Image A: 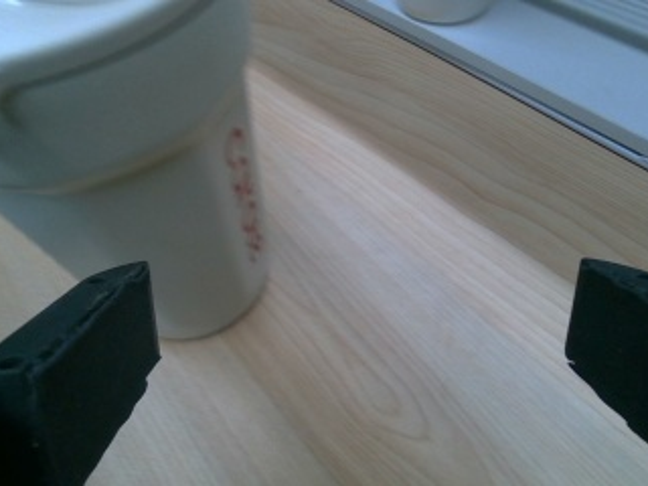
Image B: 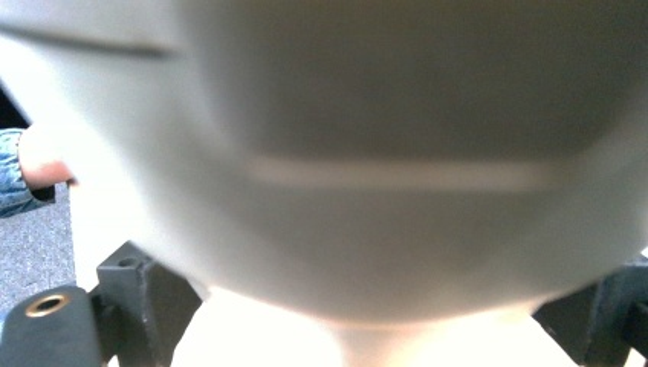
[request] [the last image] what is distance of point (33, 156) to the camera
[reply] 29.0 cm.
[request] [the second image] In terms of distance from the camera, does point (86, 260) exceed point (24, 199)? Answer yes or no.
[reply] No.
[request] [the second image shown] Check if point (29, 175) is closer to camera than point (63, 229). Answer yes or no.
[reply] Yes.
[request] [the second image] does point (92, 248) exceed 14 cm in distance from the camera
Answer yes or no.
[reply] Yes.
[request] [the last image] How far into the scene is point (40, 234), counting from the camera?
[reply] 111.8 cm.
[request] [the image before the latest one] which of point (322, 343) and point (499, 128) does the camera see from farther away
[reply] Point (499, 128).
